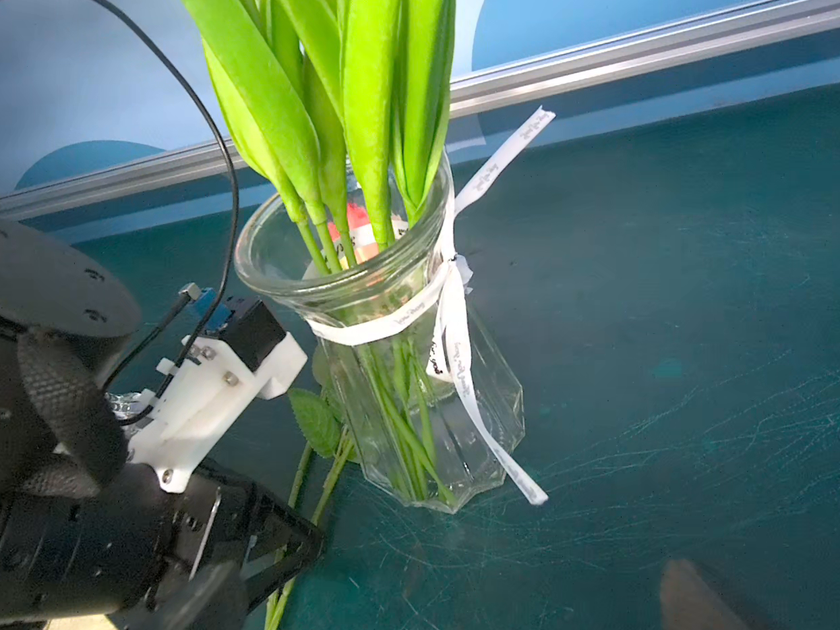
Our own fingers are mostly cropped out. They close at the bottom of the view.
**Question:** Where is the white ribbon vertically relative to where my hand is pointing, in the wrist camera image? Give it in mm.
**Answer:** Approximately 14 millimeters up.

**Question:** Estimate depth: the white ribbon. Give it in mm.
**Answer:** Approximately 208 millimeters.

